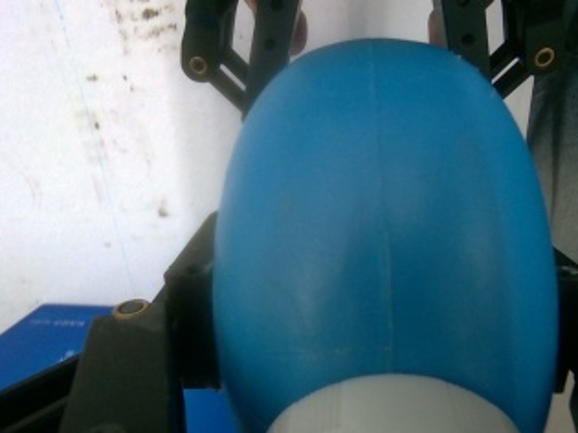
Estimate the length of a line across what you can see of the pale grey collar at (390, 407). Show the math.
True size ≈ 3.2 cm
Edge pixels: (287, 407), (498, 407)
Size in the image = 498 - 287 = 211 px
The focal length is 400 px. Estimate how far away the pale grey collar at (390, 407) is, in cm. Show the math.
Distance from the camera = focal length × true size / size in the image = 400 × 3.2 / 211 = 6.1 cm
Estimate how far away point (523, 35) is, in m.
0.103
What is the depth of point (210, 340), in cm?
8.2
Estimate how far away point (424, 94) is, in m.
0.072
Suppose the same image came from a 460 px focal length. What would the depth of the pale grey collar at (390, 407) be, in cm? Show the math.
Distance from the camera = focal length × true size / size in the image = 460 × 3.2 / 211 = 7.0 cm
